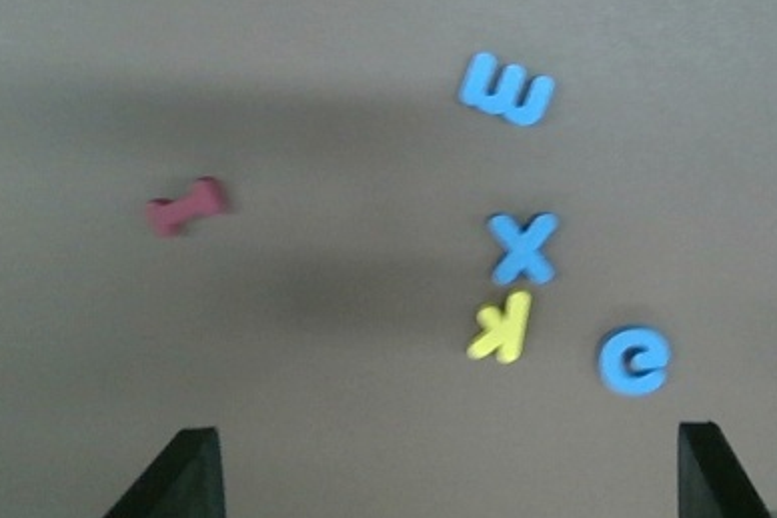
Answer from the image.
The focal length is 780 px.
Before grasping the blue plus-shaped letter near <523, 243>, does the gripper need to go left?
no
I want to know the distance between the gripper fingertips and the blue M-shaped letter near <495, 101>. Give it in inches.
approximately 7.6 in
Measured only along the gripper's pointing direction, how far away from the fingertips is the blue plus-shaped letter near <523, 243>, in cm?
approximately 18.5 cm
